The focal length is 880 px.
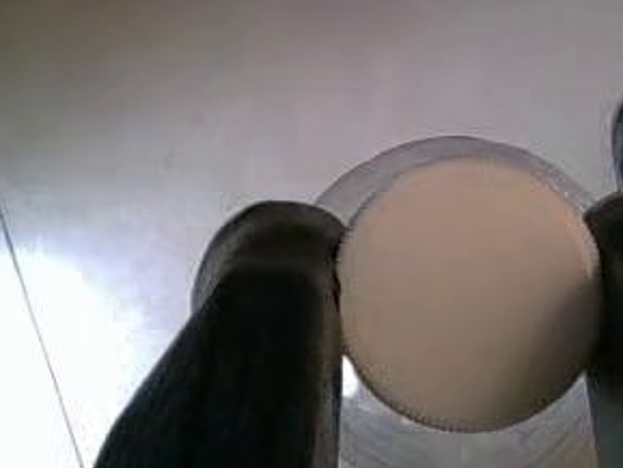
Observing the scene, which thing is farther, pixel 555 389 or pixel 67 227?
pixel 67 227

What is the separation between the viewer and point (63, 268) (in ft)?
2.612

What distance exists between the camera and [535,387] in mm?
85

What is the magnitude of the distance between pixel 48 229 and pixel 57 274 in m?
0.040

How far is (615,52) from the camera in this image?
605 millimetres

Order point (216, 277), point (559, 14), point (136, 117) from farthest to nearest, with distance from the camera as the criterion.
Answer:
point (136, 117) → point (559, 14) → point (216, 277)

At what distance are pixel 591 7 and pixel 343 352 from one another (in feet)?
1.903

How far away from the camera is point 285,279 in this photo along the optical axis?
0.264ft

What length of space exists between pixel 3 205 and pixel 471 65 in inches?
17.18

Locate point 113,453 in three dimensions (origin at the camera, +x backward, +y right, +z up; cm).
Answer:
(-6.8, -1.4, -1.6)

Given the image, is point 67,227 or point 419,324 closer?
point 419,324

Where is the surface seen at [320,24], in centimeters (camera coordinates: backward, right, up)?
(-67.4, 0.7, 16.1)

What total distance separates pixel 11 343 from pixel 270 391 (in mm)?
810

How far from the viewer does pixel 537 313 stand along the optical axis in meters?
0.085

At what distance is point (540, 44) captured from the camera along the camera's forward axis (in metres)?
0.622

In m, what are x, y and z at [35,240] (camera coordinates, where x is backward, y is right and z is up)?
(-0.803, -0.241, -0.005)

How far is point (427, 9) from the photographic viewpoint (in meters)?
0.646

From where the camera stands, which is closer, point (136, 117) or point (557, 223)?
point (557, 223)

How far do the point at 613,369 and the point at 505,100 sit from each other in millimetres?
576

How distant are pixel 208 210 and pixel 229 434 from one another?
67.4 centimetres

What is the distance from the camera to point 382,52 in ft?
2.171

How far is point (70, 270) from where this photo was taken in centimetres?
79.4

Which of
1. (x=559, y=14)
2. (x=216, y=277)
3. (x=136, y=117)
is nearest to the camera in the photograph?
(x=216, y=277)
